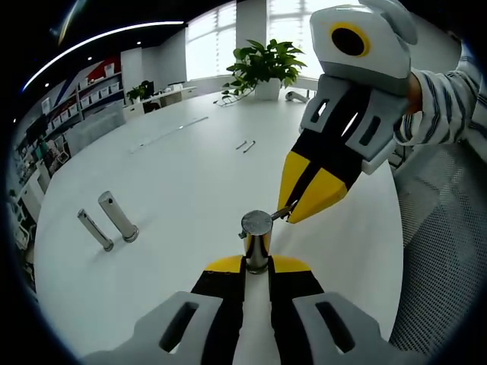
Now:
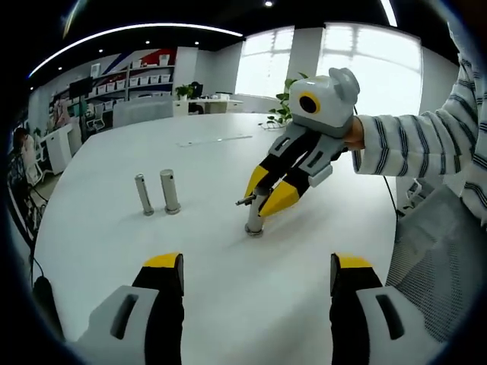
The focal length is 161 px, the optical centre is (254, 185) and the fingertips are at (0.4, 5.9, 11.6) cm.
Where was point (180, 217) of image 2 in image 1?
[140, 243]
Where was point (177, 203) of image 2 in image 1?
[132, 226]
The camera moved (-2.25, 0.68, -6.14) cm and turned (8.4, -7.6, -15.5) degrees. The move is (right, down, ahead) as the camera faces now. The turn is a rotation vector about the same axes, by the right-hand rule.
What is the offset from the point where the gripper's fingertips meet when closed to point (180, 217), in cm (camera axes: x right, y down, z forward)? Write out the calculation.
In image 1: (140, 243)
Lens distortion: too large to triangulate
Depth ≈ 21.4 cm
Right of the camera ≈ -10.7 cm
Down from the camera ≈ 4.7 cm
Offset = (right, down, depth) - fingertips = (-10.7, 4.7, 21.4) - (0.4, 5.9, 11.6) = (-11.1, -1.2, 9.8) cm
Between the fingers? no
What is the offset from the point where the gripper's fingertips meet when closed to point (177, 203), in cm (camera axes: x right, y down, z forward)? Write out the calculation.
In image 1: (132, 226)
Lens distortion: too large to triangulate
Depth ≈ 21.9 cm
Right of the camera ≈ -11.5 cm
Down from the camera ≈ 2.7 cm
Offset = (right, down, depth) - fingertips = (-11.5, 2.7, 21.9) - (0.4, 5.9, 11.6) = (-11.9, -3.2, 10.3) cm
Between the fingers? no
